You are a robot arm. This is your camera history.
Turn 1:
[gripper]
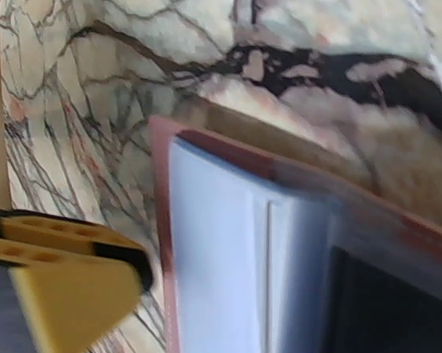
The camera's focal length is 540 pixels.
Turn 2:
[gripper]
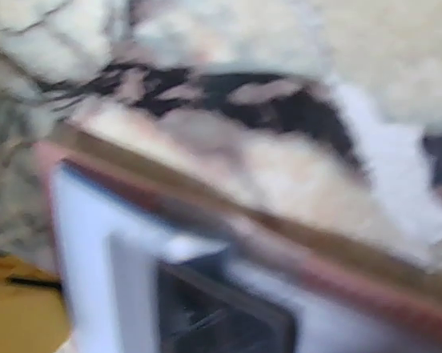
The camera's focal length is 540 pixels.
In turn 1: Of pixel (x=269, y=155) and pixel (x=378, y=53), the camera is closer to pixel (x=378, y=53).
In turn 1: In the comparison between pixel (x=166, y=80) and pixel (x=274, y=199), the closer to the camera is pixel (x=274, y=199).
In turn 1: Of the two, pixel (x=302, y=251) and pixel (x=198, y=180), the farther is pixel (x=198, y=180).
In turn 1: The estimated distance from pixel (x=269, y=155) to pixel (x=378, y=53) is 4.6 cm.
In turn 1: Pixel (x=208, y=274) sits 16.1 cm from the camera.
